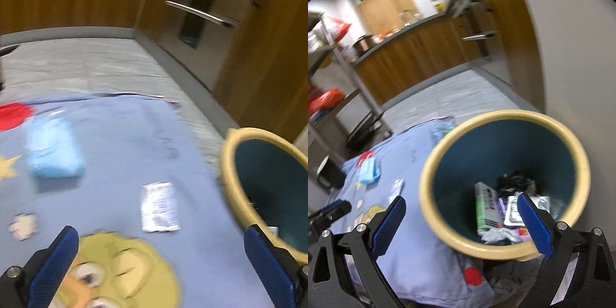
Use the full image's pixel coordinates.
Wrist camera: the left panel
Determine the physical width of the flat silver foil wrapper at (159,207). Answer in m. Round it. About 0.04 metres
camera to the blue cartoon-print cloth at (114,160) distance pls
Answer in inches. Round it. About 10 inches
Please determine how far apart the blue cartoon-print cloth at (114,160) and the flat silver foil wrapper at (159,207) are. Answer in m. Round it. About 0.08 metres
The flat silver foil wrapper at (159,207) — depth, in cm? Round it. About 22 centimetres
